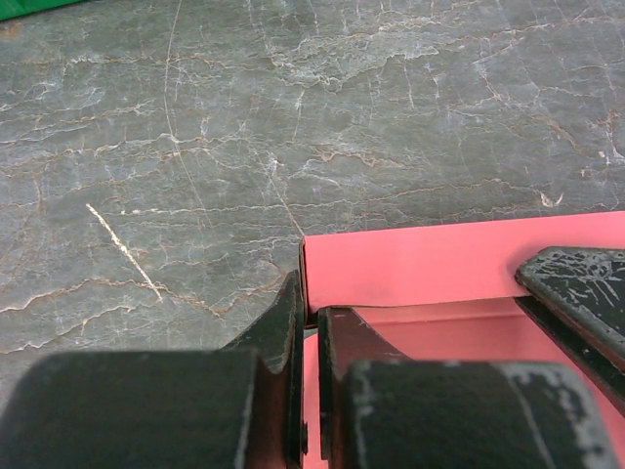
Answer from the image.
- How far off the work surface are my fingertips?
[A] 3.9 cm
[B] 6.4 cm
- [A] 3.9 cm
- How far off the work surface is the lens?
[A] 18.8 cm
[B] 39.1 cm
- [A] 18.8 cm
